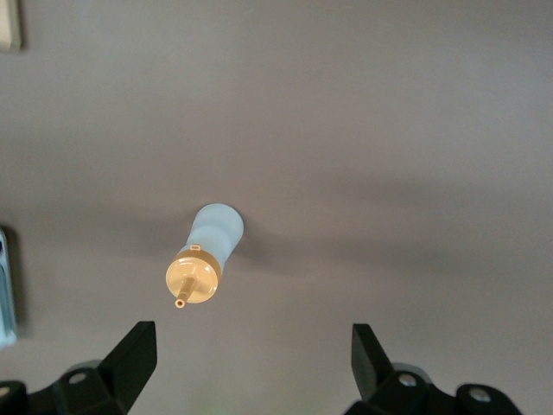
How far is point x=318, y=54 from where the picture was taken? 16.0 inches.
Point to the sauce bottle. x=207, y=251
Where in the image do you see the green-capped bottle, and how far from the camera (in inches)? Not in view.
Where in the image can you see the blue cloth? Not in the image.
